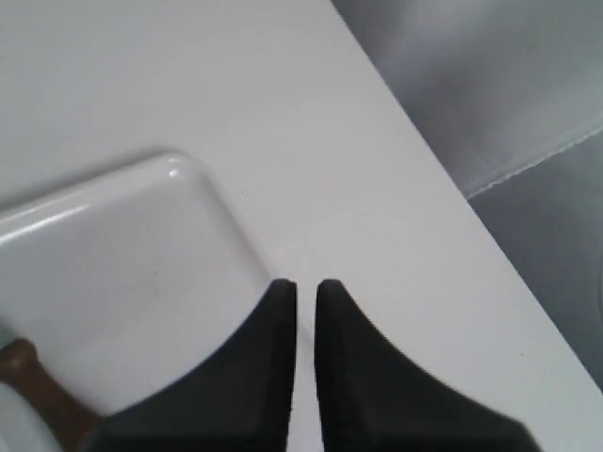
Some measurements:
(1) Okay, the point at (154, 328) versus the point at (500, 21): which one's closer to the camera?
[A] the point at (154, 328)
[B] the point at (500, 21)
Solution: A
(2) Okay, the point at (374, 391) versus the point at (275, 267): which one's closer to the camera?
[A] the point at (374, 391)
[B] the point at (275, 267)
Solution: A
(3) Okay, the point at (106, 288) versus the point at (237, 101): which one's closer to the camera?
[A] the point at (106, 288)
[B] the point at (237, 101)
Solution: A
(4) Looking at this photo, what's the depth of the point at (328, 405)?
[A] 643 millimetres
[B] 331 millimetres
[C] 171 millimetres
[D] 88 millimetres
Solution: D
